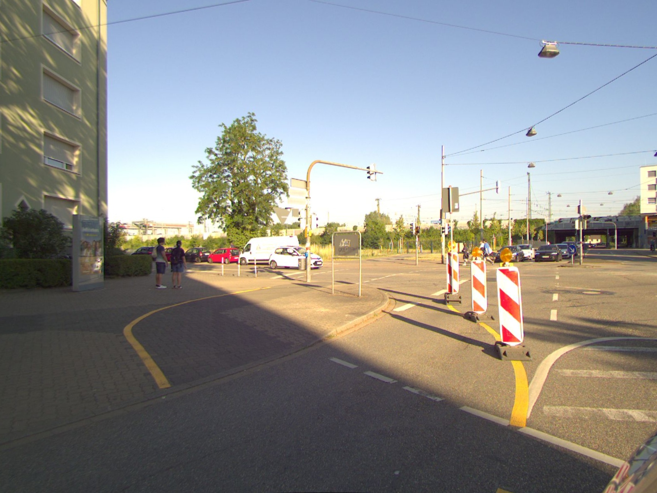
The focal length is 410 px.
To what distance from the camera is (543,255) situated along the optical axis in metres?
33.8

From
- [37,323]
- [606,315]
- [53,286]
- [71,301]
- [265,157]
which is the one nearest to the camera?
[37,323]

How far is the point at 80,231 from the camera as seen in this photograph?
12760 millimetres

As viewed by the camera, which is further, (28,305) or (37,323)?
(28,305)

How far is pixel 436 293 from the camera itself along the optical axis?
1244 cm

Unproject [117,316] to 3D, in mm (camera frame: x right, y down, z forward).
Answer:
(-4366, 1380, 8402)

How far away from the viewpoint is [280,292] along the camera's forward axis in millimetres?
12404

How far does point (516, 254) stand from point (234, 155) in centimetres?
2855

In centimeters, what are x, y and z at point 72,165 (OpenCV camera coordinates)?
(-1379, -421, 2183)

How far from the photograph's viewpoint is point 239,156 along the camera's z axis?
43546 mm

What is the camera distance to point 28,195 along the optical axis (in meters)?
18.1

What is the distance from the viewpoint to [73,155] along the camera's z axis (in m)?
21.8

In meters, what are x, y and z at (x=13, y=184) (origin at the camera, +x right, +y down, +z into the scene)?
(-13.40, -2.54, 17.21)

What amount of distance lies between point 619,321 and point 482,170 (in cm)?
4723

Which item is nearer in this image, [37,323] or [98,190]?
[37,323]

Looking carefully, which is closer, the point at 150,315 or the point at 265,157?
the point at 150,315

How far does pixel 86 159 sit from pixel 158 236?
12151 millimetres

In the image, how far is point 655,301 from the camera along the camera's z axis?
962 centimetres

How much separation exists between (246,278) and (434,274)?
8711 mm

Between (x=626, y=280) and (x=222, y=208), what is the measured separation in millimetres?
37150

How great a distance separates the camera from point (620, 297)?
10.4 m

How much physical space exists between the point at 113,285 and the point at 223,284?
3.94 metres

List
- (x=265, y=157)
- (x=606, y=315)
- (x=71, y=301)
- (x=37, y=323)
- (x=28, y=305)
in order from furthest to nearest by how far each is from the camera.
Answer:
(x=265, y=157) > (x=71, y=301) > (x=28, y=305) > (x=606, y=315) > (x=37, y=323)
